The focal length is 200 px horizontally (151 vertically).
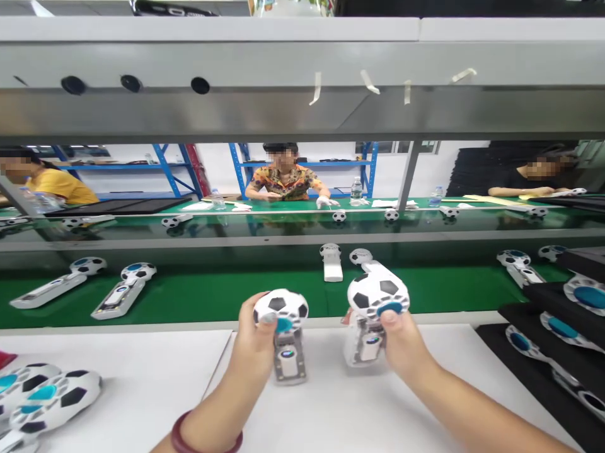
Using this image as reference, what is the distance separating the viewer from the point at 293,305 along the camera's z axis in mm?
226

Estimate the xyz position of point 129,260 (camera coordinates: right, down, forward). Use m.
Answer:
(-0.863, 0.228, 1.080)

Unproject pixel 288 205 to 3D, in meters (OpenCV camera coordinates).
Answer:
(-0.090, -0.194, 1.409)

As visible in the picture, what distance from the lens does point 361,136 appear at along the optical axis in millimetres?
1192

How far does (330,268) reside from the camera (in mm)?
508

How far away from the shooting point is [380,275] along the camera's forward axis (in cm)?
20.4

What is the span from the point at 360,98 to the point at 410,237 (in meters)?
0.971

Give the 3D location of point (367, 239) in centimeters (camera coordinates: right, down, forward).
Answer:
(37.7, 10.2, 112.1)

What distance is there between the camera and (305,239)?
1.380 m

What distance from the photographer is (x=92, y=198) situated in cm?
173.3

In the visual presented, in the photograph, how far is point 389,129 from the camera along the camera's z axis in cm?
98.7

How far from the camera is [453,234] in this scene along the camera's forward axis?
27.68 inches

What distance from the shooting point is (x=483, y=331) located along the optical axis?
1.011 feet
